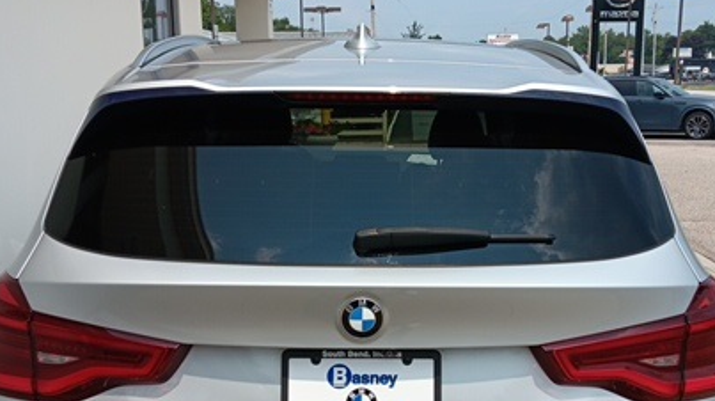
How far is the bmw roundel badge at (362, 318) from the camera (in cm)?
161.8
